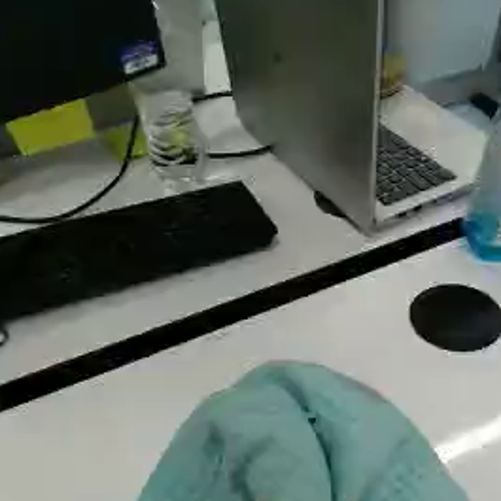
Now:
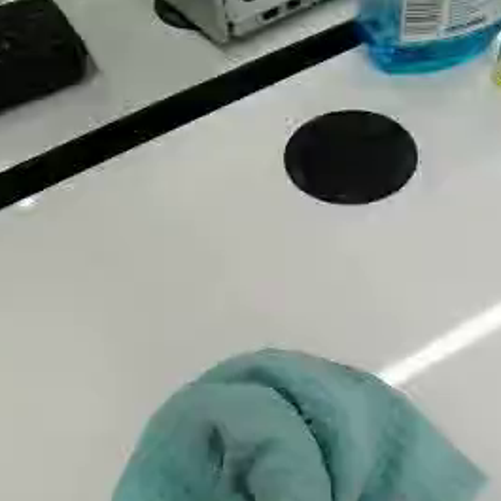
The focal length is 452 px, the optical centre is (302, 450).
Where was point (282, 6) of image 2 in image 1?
[409, 210]
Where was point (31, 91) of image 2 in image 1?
[231, 252]
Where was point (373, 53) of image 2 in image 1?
[473, 246]
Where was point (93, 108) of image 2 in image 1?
[272, 267]
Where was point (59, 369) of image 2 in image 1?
hidden
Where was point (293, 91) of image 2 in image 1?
[416, 267]
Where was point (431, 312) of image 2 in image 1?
out of view
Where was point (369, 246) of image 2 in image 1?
[471, 384]
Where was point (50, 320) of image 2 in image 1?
hidden
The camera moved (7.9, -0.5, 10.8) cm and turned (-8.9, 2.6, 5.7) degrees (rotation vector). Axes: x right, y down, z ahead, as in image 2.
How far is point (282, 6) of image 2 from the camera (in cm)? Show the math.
In image 1: (409, 210)
Lens distortion: too large to triangulate
Depth ≈ 33.7 cm
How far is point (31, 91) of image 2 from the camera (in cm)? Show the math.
In image 1: (231, 252)
Lens distortion: too large to triangulate
Depth ≈ 32.4 cm
